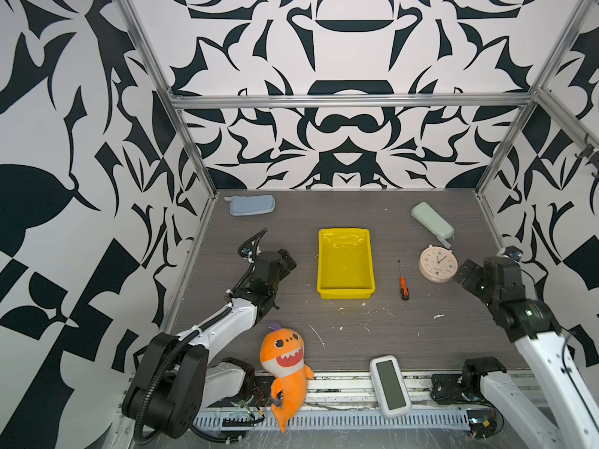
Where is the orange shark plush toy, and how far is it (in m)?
(282, 352), 0.741 m
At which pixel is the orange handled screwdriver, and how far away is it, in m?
(404, 292), 0.914 m
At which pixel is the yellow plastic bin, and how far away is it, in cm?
(345, 270), 99.3 cm
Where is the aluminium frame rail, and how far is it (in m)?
(175, 101), 0.939 m
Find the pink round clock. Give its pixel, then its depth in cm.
(437, 264), 98.0 cm
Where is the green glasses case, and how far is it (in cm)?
(425, 213), 112.7 cm
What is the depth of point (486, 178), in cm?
119.9
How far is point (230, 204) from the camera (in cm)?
115.2
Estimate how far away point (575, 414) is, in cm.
41.7
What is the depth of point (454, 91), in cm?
95.0
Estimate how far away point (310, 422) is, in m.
0.713
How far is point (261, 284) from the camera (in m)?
0.684
